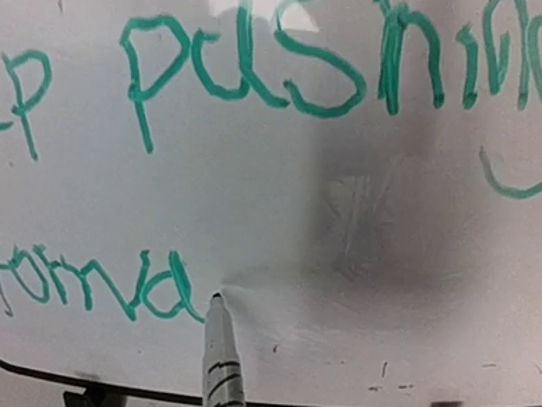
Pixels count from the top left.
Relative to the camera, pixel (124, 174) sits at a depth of 0.142 m.
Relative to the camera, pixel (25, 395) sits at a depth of 0.228 m.
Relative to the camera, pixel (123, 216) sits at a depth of 0.150 m.
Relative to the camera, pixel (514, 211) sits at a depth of 0.128 m.
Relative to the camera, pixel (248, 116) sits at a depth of 0.127 m.
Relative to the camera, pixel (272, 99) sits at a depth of 0.123 m.
